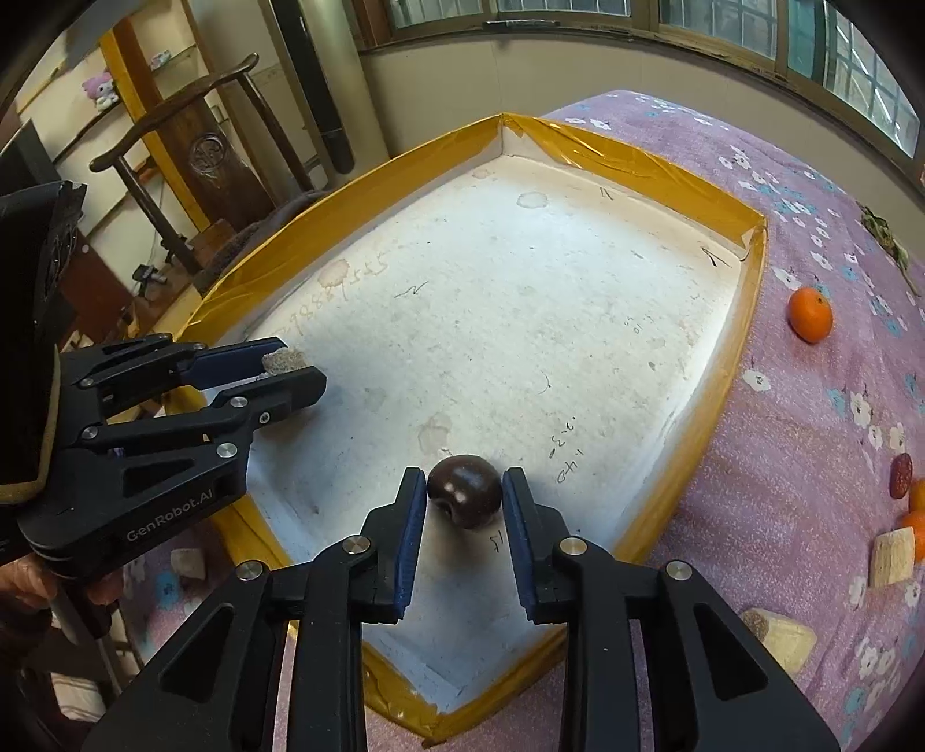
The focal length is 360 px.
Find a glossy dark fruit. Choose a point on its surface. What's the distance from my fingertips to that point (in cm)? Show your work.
Where the fingertips would meet: at (462, 484), depth ~ 12.9 cm
Glossy dark fruit: at (466, 489), depth ~ 11.4 cm
Ahead = object depth - fingertip depth = 11.4 - 12.9 = -1.5 cm
Right of the fingertips ~ 0.1 cm
Down from the fingertips ~ -0.2 cm
Straight-line distance = sqrt(ahead**2 + right**2 + down**2) = sqrt((-1.5)**2 + 0.1**2 + (-0.2)**2) = 1.5 cm
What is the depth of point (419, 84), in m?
1.218
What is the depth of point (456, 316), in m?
0.180
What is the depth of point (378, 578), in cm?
7.0
